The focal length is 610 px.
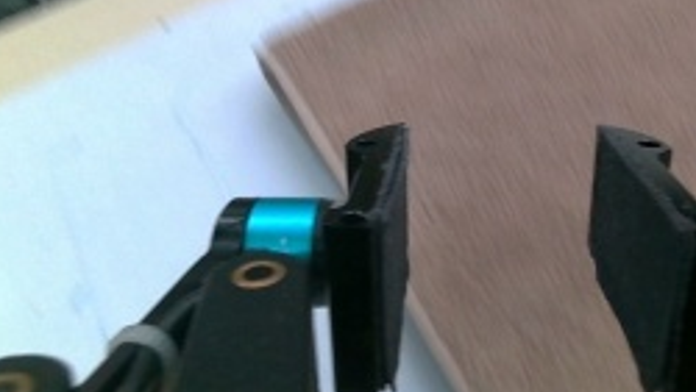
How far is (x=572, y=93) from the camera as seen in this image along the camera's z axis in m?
0.226

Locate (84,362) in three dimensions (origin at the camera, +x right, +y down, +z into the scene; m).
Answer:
(-0.082, 0.052, 0.211)

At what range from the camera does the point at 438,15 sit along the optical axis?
0.262 metres

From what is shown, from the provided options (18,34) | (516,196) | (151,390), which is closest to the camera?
(151,390)

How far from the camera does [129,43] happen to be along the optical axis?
0.291 m

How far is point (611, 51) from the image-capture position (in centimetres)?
23.3

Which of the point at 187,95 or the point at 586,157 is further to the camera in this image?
the point at 187,95

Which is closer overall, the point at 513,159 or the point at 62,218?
the point at 513,159

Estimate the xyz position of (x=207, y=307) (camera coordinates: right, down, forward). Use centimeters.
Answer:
(-1.4, 1.2, 6.8)

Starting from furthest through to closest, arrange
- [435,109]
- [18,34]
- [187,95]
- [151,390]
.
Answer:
[18,34] > [187,95] > [435,109] > [151,390]

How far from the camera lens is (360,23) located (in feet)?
0.882

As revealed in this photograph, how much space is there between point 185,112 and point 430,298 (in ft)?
0.432

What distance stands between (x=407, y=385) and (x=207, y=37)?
0.181 metres

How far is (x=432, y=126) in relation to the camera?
232 millimetres

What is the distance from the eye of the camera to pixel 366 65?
25.5 cm

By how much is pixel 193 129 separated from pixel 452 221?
11.4 centimetres

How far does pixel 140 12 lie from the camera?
0.313 meters

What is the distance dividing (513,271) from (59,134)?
19.3 cm

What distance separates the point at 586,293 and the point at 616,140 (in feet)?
0.334

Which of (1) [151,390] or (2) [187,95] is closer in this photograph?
(1) [151,390]

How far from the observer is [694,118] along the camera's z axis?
20.9 cm

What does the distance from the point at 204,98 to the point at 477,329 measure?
0.490 feet

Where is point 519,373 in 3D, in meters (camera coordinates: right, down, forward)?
(0.051, 0.053, 0.179)
